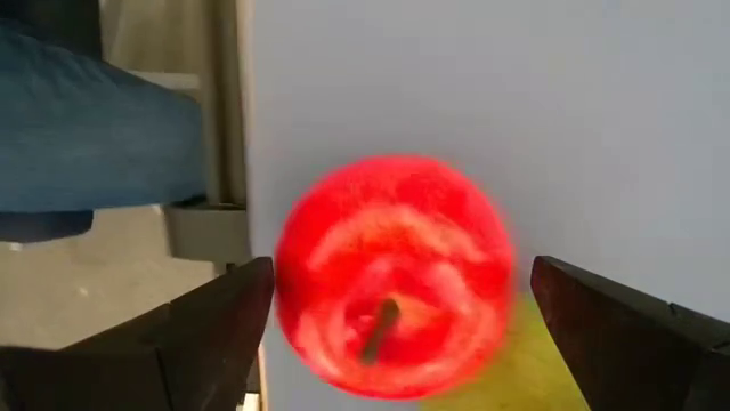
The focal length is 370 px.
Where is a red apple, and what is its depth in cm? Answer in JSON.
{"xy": [388, 244], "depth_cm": 9.6}
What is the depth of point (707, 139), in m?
0.142
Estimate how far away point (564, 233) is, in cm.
15.1
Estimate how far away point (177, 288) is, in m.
0.948
